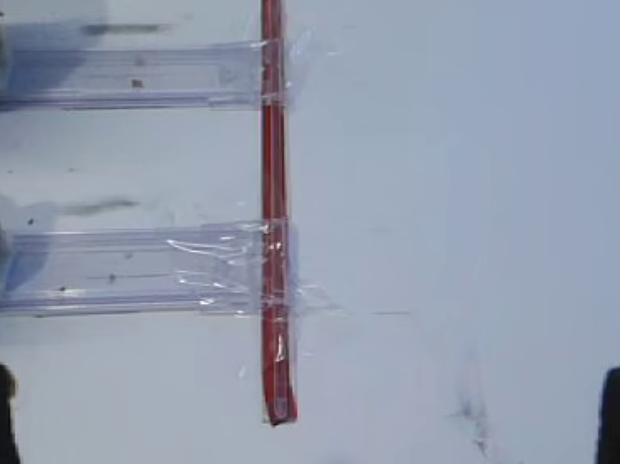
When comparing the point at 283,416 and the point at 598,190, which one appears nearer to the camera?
the point at 283,416

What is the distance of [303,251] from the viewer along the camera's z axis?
0.309m

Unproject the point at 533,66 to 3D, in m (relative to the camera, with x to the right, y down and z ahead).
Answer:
(0.100, -0.074, 0.365)

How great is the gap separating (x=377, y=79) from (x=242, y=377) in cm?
15.0

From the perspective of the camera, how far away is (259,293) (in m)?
0.298

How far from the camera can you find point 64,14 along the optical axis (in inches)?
15.15

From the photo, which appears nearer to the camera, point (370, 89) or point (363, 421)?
point (363, 421)

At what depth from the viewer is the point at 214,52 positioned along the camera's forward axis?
36.9 centimetres

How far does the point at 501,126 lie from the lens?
34.4cm

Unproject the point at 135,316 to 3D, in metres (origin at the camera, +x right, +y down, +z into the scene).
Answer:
(-0.063, 0.030, 0.295)

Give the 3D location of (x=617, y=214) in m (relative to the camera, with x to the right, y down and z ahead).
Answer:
(0.119, -0.007, 0.319)

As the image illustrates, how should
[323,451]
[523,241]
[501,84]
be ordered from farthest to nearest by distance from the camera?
[501,84], [523,241], [323,451]

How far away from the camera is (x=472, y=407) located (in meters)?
0.276

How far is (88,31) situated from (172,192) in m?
0.106

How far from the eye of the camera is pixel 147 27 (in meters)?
0.379

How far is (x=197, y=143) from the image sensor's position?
0.340 metres

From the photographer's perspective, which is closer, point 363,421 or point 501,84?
point 363,421

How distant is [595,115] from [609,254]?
0.231ft

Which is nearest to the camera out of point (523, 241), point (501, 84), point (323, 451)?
point (323, 451)

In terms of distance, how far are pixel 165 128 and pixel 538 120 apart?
15.8cm

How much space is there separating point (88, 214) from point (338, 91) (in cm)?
11.8

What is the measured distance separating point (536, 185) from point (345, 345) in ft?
0.343

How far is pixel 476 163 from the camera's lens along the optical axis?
0.332 metres
